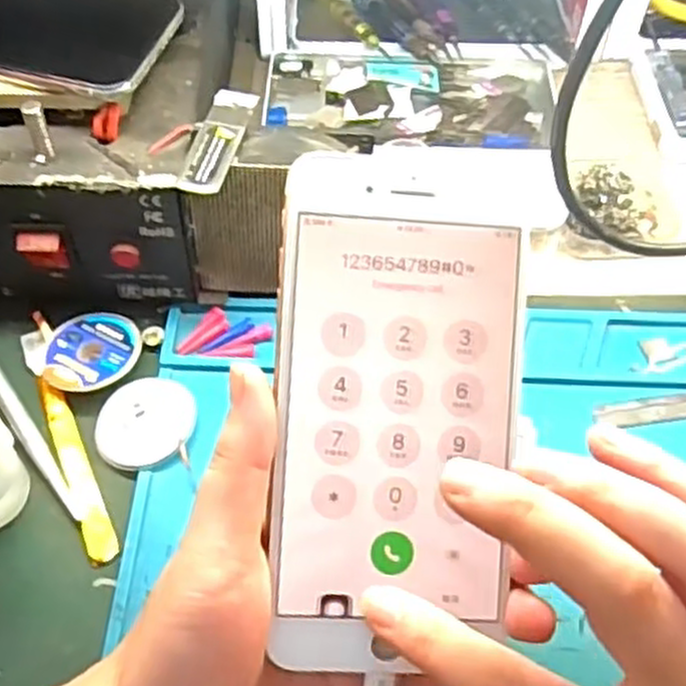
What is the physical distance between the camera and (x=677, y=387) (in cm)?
36.7

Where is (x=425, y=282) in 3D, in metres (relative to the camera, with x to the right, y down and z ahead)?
(0.025, -0.019, 0.244)

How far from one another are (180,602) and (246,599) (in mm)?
20

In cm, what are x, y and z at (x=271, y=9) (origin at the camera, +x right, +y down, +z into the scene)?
(-4.4, -20.5, 47.8)

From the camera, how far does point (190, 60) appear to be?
0.368m

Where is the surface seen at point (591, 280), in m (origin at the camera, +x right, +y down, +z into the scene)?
(0.125, -0.031, 0.402)

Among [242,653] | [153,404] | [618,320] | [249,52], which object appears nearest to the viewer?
[242,653]

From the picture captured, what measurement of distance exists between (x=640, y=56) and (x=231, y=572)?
43.0 cm

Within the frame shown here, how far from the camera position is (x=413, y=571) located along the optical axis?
0.247 meters

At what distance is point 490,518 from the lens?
206 millimetres

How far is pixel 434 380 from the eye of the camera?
0.806ft

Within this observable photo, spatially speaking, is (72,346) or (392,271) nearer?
(392,271)

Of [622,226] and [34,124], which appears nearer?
[34,124]

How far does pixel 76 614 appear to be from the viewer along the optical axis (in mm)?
302

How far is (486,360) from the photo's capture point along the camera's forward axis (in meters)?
0.247

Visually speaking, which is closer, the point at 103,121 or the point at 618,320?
the point at 103,121

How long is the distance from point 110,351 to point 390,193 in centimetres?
17.7

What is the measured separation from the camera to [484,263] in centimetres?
24.6

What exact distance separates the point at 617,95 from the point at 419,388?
347 millimetres

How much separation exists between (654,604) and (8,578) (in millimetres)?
238

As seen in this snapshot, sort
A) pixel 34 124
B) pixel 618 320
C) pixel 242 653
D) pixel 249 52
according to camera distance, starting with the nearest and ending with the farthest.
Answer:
pixel 242 653 < pixel 34 124 < pixel 618 320 < pixel 249 52

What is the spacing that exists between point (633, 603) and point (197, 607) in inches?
4.47

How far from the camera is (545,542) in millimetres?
200
